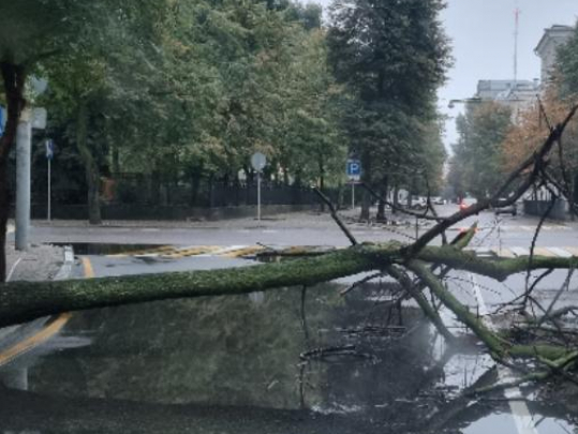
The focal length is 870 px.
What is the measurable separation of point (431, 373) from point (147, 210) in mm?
33751

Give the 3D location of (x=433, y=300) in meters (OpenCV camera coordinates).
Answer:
(1.45, 0.84, 8.62)

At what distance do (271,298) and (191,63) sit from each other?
21.0m

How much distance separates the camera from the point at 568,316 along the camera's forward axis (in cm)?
960

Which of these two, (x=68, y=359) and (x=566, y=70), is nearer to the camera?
(x=68, y=359)

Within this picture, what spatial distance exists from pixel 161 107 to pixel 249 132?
8.15 m

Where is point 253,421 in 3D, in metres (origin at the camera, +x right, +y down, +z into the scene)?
(-0.23, 1.35, 5.74)

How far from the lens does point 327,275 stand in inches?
294

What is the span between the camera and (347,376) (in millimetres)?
7117

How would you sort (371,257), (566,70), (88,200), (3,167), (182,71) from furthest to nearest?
(566,70)
(88,200)
(182,71)
(3,167)
(371,257)

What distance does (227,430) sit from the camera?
5.54 m

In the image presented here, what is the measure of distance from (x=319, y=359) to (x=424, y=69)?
3476 centimetres

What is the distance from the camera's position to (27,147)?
55.3 feet

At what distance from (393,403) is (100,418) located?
2.04m

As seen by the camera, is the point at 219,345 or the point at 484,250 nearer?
the point at 219,345

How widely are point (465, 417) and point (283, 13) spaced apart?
134 ft

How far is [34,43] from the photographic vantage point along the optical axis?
9.39m

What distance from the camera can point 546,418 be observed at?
5781 mm

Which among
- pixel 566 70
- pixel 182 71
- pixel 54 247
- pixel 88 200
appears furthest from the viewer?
pixel 566 70

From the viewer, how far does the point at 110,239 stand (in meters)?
26.2

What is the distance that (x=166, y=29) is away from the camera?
11.5 meters

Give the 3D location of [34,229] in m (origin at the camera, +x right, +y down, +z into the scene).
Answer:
(-8.91, 0.45, 30.85)
